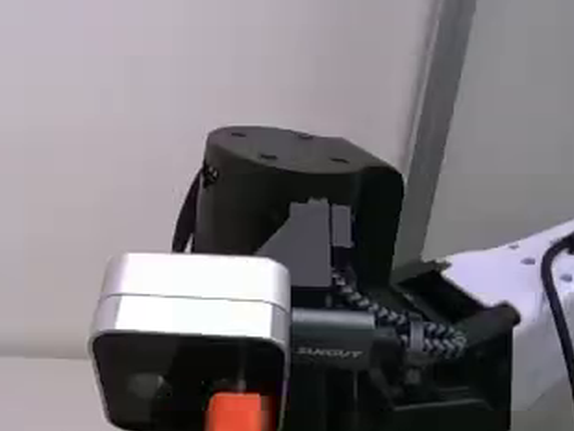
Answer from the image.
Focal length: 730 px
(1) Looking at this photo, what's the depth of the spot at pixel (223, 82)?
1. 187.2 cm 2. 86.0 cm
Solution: 2
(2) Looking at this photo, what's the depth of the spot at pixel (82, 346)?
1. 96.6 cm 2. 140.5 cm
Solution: 1
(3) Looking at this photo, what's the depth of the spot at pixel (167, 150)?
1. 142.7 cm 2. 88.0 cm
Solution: 2
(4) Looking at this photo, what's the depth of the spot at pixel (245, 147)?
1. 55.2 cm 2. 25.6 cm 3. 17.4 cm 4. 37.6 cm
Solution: 2
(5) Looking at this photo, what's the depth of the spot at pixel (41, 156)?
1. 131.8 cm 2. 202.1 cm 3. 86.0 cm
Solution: 3
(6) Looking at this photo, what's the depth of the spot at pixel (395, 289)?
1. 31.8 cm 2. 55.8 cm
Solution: 1
